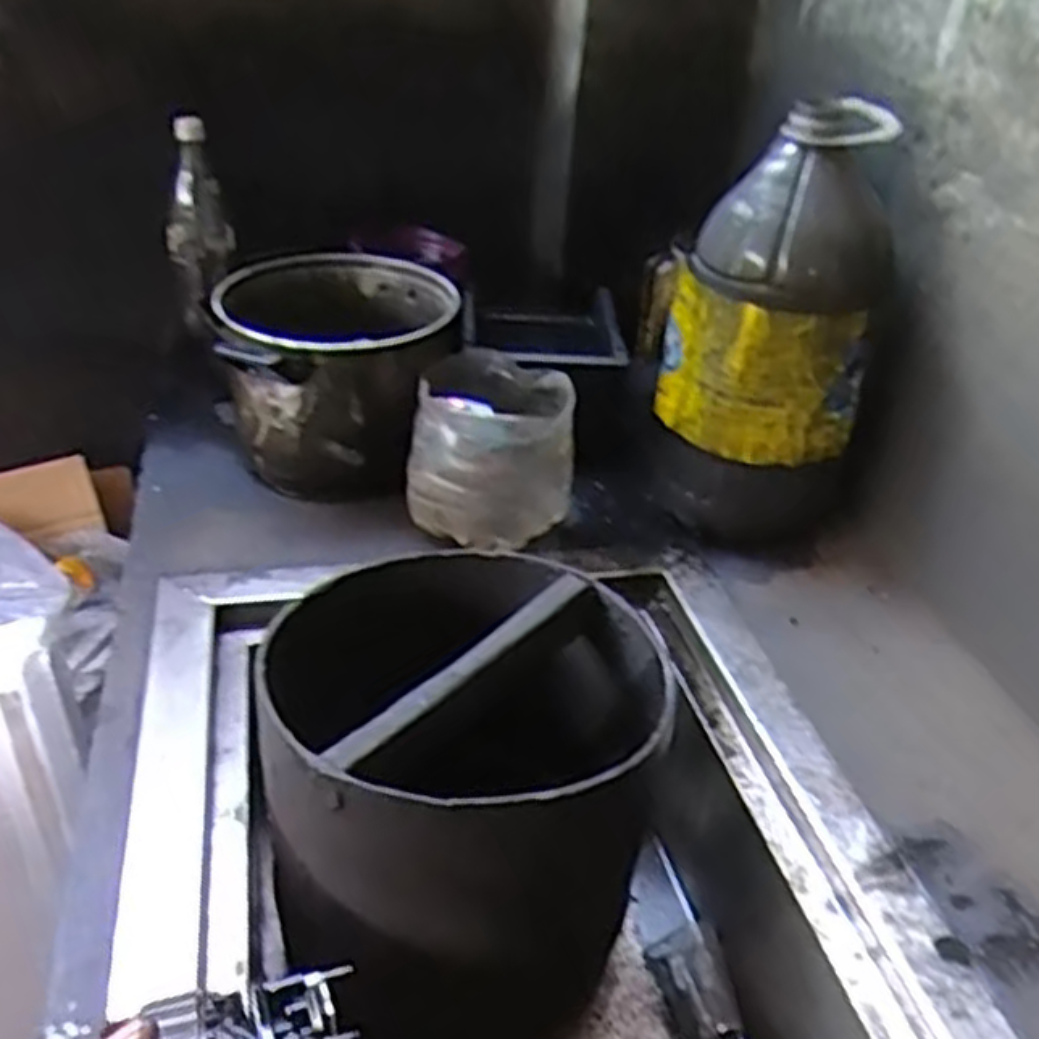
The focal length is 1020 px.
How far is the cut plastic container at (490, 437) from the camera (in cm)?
104.4
